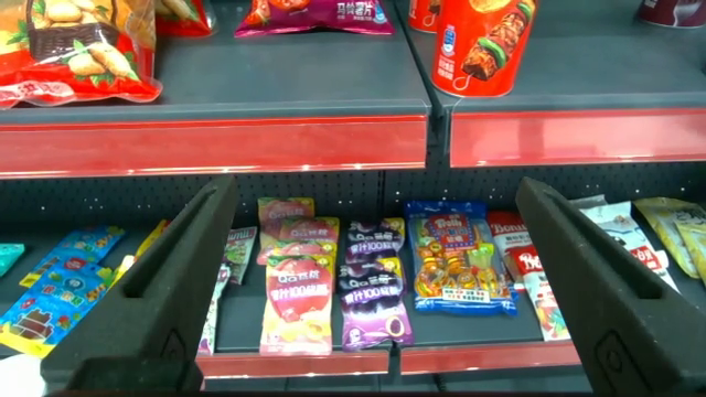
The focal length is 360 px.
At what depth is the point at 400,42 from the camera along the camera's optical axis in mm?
370

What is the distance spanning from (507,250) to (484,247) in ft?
0.153

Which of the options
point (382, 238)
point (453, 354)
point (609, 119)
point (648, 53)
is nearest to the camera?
point (609, 119)

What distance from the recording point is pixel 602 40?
34.4cm

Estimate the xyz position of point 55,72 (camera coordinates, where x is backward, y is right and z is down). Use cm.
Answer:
(-26.6, -22.3, -10.2)

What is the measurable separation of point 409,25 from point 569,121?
8.75 inches

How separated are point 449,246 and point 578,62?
397 mm

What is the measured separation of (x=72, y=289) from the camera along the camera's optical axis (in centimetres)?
62.0

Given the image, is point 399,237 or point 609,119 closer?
point 609,119

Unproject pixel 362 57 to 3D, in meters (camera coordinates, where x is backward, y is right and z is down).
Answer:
(-0.334, 0.009, -0.141)

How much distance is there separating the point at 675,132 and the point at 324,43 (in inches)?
12.09

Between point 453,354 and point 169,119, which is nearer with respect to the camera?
point 169,119

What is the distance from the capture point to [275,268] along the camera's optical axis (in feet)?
2.023

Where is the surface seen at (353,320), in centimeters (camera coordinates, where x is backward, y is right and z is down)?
(-57.4, 0.2, 18.1)

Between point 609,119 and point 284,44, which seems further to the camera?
point 284,44

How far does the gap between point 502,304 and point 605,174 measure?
38.6 centimetres

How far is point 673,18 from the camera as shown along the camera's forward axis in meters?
0.386

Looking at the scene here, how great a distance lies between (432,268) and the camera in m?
0.618

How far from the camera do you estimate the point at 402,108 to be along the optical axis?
0.252 m

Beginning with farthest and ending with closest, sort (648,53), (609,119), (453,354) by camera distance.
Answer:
(453,354) > (648,53) > (609,119)

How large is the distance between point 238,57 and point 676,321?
361mm

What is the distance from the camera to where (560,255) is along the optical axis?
103mm

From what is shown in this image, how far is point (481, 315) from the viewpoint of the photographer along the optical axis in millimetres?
586
